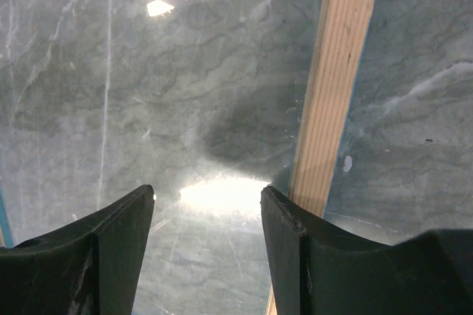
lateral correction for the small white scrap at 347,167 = right
